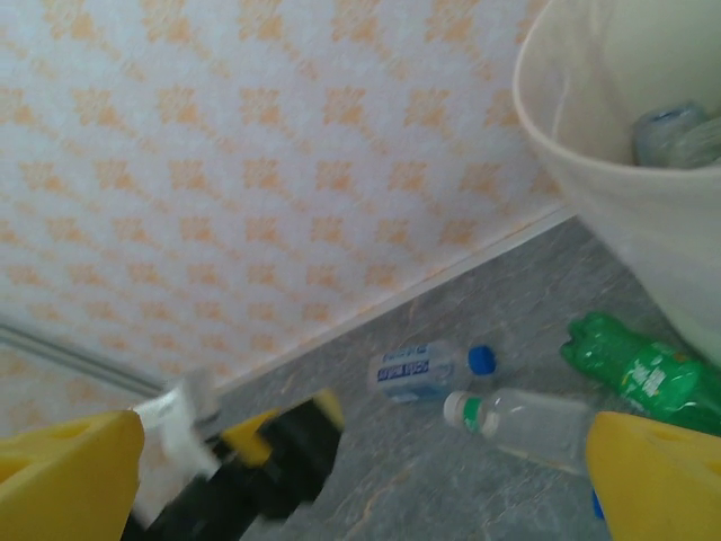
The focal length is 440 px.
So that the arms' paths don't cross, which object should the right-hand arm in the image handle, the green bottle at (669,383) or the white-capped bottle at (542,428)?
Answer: the green bottle
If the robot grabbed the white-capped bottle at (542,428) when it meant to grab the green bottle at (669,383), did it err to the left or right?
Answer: left
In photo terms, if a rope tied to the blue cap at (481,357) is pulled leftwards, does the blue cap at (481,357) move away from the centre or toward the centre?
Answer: toward the centre
